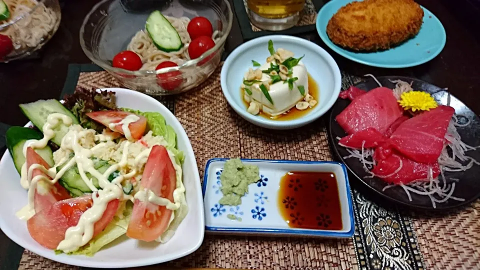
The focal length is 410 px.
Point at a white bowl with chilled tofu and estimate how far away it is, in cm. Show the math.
Location: (280, 81)
Endpoints: (220, 79), (340, 83)
Apparent size = √((340 - 220)² + (83 - 79)²) = 120 px
Physical size ≈ 13.6 cm
Distance from the camera = focal length × physical size / apparent size = 410 × 13.6 / 120 = 46.5 cm
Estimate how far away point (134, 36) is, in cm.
53.3
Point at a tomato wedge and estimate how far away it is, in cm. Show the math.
Location: (162, 188)
Endpoints: (143, 240), (164, 148)
Apparent size = √((164 - 143)² + (240 - 148)²) = 94 px
Physical size ≈ 7.9 cm
Distance from the camera = focal length × physical size / apparent size = 410 × 7.9 / 94 = 34.5 cm
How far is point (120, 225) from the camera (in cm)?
35.0
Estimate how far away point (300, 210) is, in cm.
38.7
